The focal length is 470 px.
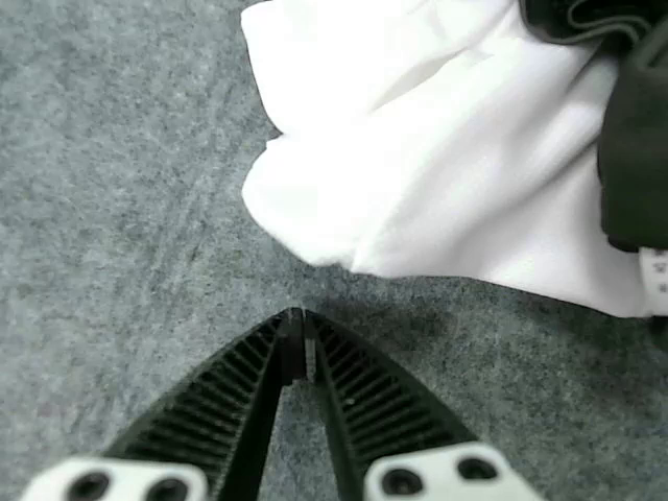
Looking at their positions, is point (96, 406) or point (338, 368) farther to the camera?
point (96, 406)

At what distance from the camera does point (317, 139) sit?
13.9cm

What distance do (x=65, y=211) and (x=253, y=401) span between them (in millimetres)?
95

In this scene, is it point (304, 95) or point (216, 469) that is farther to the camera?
point (304, 95)

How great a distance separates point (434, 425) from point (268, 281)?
70 millimetres

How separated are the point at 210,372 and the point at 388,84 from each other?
0.298 ft

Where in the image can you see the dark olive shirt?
(638, 157)

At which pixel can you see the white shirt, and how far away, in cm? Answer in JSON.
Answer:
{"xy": [448, 198], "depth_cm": 12.9}

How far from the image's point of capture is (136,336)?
14.3 cm

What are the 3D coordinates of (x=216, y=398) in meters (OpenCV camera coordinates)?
(-0.021, 0.031, 0.094)

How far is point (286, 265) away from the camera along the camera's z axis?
14.1 centimetres

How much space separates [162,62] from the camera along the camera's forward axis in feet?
0.487

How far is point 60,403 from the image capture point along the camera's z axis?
0.470ft

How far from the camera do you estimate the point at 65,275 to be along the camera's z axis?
147 millimetres

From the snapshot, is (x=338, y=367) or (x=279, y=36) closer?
(x=338, y=367)

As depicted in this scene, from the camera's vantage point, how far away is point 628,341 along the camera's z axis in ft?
0.442

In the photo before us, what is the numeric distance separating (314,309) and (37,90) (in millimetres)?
111

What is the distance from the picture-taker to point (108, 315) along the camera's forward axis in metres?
0.144

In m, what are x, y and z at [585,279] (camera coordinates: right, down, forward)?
(0.071, 0.009, 0.130)
